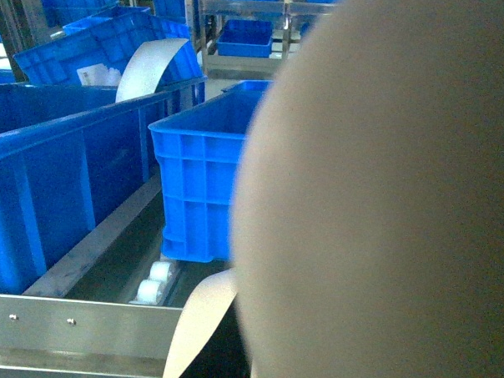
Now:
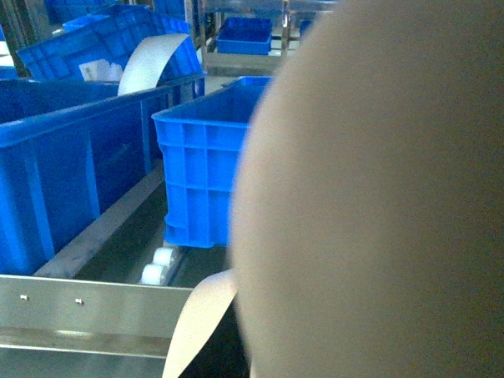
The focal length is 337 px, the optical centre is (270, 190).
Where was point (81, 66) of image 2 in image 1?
[79, 70]
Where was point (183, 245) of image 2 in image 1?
[181, 260]
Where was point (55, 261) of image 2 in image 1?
[46, 278]
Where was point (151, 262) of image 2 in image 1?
[147, 277]
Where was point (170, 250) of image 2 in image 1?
[168, 264]
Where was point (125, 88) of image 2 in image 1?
[123, 93]
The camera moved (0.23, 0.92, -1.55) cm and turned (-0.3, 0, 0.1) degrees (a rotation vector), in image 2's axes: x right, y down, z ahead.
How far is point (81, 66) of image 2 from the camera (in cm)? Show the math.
Match in image 1: (79, 70)
Lens distortion: small
Corrected for the turn = (79, 70) rotated by (0.3, 0, -0.1) degrees = (78, 68)
Shift in x = 78 - 81 = -3 px, too small to triangulate
Estimated depth: about 84.8 cm
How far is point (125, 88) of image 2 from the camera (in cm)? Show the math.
Match in image 1: (123, 93)
Lens distortion: small
Corrected for the turn = (123, 93) rotated by (0.3, 0, -0.1) degrees = (123, 91)
Shift in y = 91 - 88 = 3 px, too small to triangulate
Estimated depth: about 66.5 cm
